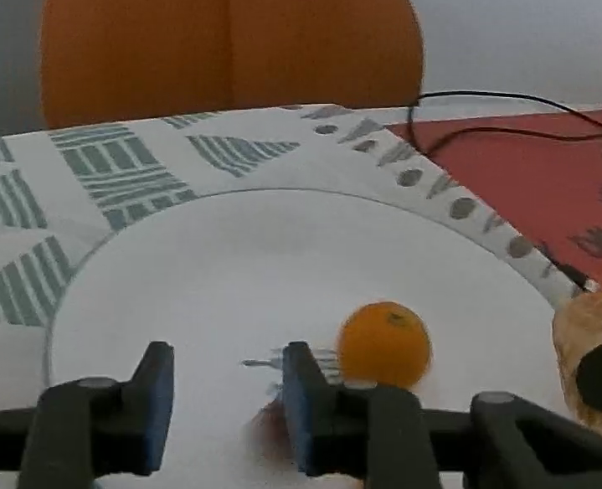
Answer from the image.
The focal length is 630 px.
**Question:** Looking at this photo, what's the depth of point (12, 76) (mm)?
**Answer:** Its depth is about 1481 mm.

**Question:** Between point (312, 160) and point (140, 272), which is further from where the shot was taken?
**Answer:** Point (312, 160) is further away.

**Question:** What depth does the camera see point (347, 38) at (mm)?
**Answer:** Its depth is about 753 mm.

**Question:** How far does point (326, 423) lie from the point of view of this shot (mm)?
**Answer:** 103 mm.

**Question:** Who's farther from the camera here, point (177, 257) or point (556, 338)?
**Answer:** Point (177, 257) is the farther one.

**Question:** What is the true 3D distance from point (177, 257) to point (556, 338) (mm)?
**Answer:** Roughly 163 mm.

